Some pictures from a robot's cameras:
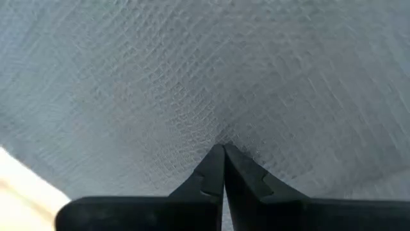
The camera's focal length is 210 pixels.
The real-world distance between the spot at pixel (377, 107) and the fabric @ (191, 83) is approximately 3 in.
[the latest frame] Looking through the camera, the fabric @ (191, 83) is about 4 in away.
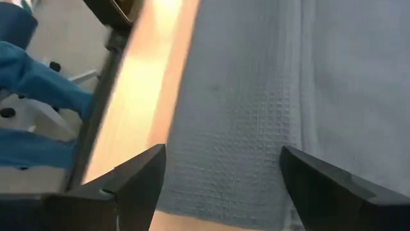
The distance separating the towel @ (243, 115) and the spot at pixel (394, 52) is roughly 5 in.
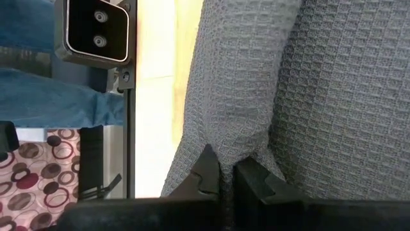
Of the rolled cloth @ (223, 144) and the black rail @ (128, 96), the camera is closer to the rolled cloth.
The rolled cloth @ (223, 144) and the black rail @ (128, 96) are 5 in apart.
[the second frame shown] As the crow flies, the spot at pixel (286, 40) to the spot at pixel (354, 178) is 4 in.
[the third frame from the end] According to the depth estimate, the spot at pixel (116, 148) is 5 in from the camera.
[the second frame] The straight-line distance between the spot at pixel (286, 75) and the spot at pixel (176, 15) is 5 in.
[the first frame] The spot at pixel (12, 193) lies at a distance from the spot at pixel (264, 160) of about 8 in.
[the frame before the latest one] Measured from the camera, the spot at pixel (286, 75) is 5 in away.
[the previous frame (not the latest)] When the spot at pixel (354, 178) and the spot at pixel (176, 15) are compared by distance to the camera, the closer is the spot at pixel (354, 178).
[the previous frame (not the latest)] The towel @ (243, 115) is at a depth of 5 in.
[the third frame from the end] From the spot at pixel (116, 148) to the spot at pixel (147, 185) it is 1 in.
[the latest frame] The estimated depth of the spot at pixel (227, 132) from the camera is 3 in.
